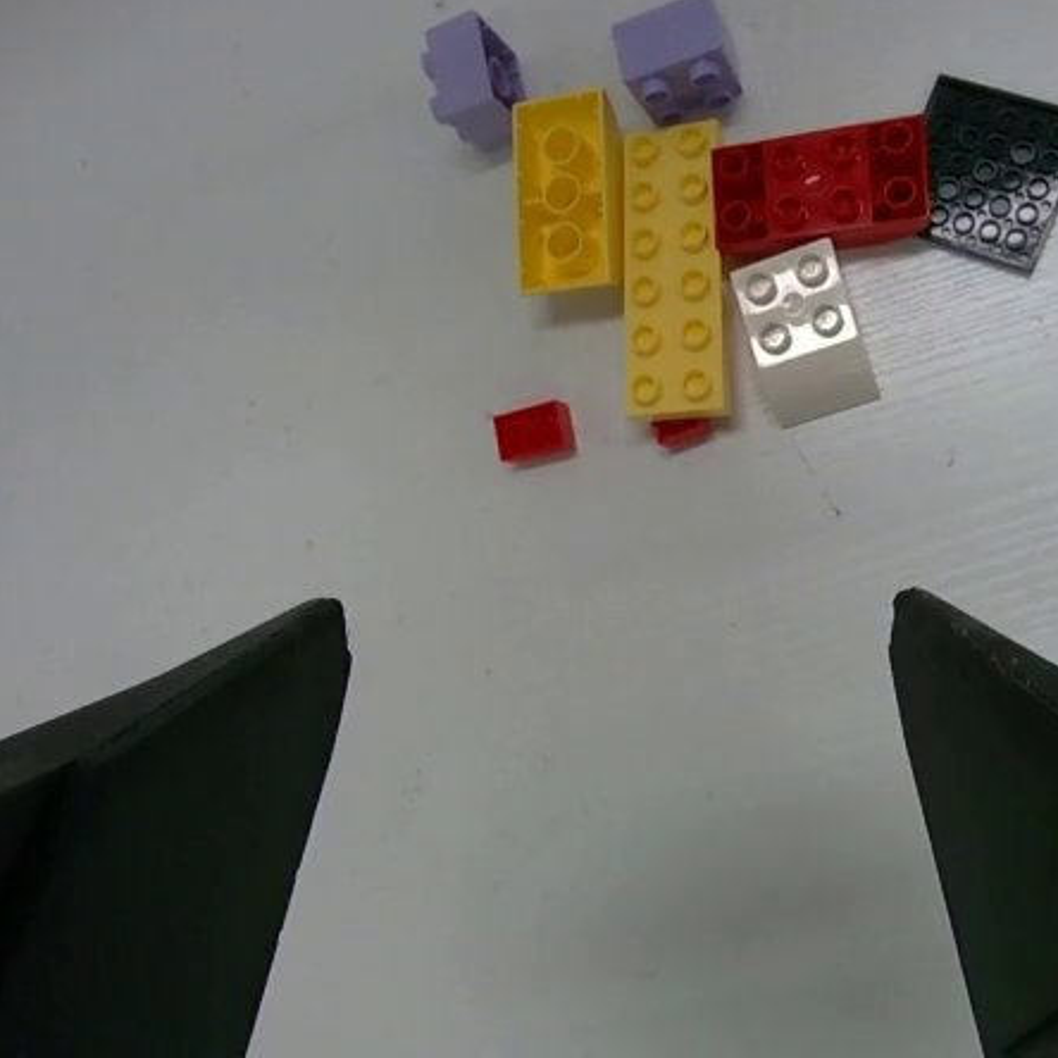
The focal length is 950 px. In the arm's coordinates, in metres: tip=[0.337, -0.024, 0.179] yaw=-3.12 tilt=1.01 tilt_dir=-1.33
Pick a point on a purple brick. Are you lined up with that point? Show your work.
Purple brick: at (675, 46)
Where the gripper would land if lowered straight down: (793, 600)
Error right in the image ≈ -0.023 m
Error up in the image ≈ 0.164 m
Image right, in the arm's axes = (cos(yaw), sin(yaw)) = (cos(-3.12), sin(-3.12)) = (-1.000, -0.022)
Image up, in the arm's axes = (-sin(yaw), cos(yaw)) = (0.022, -1.000)
Move = error right × image right + error up × image up = -0.023 × (-1.000, -0.022) + 0.164 × (0.022, -1.000) = (0.027, -0.163) m
Goal = tip + move = (0.337, -0.024) + (0.027, -0.163) = (0.364, -0.187) m
Distance to move = √(0.027² + (-0.163)²) = 0.165 m
Lined up (within 0.02 m)? 0.165 ≥ 0.02, so no
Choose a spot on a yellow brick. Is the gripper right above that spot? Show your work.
Yellow brick: at (675, 308)
Where the gripper would land if lowered straight down: (793, 600)
Error right in the image ≈ -0.030 m
Error up in the image ≈ 0.090 m
Image right, in the arm's axes = (cos(yaw), sin(yaw)) = (cos(-3.12), sin(-3.12)) = (-1.000, -0.022)
Image up, in the arm's axes = (-sin(yaw), cos(yaw)) = (0.022, -1.000)
Move = error right × image right + error up × image up = -0.030 × (-1.000, -0.022) + 0.090 × (0.022, -1.000) = (0.032, -0.089) m
Goal = tip + move = (0.337, -0.024) + (0.032, -0.089) = (0.369, -0.113) m
Distance to move = √(0.032² + (-0.089)²) = 0.095 m
Lined up (within 0.02 m)? 0.095 ≥ 0.02, so no
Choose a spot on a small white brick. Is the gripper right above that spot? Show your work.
Small white brick: at (792, 296)
Where the gripper would land if lowered straight down: (793, 600)
Error right in the image ≈ 0.006 m
Error up in the image ≈ 0.089 m
Image right, in the arm's axes = (cos(yaw), sin(yaw)) = (cos(-3.12), sin(-3.12)) = (-1.000, -0.022)
Image up, in the arm's axes = (-sin(yaw), cos(yaw)) = (0.022, -1.000)
Move = error right × image right + error up × image up = 0.006 × (-1.000, -0.022) + 0.089 × (0.022, -1.000) = (-0.004, -0.089) m
Goal = tip + move = (0.337, -0.024) + (-0.004, -0.089) = (0.333, -0.113) m
Distance to move = √((-0.004)² + (-0.089)²) = 0.089 m
Lined up (within 0.02 m)? 0.089 ≥ 0.02, so no
